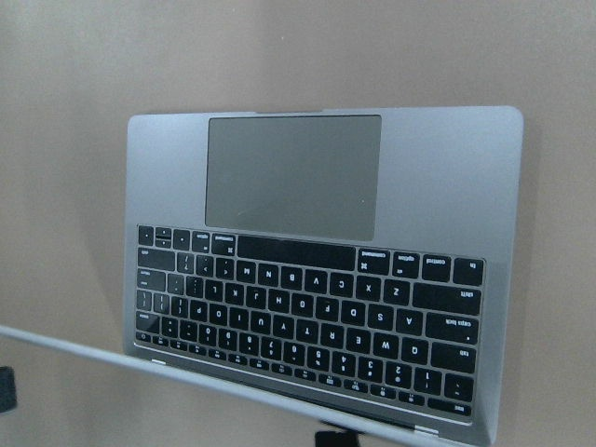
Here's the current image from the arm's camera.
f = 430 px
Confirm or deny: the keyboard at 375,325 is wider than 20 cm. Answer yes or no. No
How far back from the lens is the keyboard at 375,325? 29.4 cm
